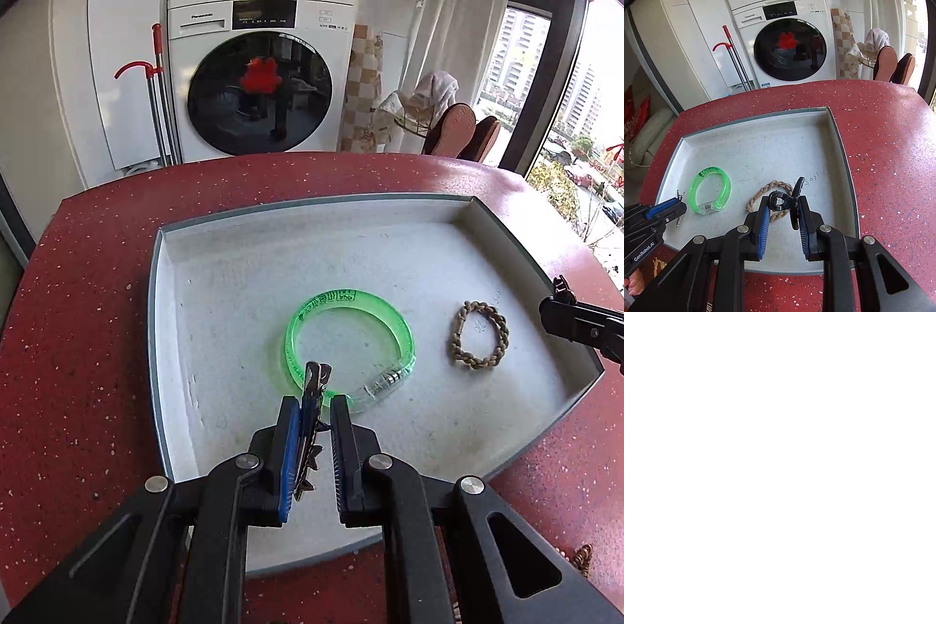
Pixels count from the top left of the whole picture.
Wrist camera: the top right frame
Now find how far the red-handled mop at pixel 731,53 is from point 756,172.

That's roughly 0.813 metres.

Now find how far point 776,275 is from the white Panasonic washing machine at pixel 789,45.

That's roughly 1.085 metres.

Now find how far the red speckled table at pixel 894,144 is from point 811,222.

That's roughly 0.200 metres.

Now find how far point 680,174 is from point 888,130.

That's roughly 0.389 metres.

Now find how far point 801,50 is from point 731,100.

That's roughly 0.762 metres.

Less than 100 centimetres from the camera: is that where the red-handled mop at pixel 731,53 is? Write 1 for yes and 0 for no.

1

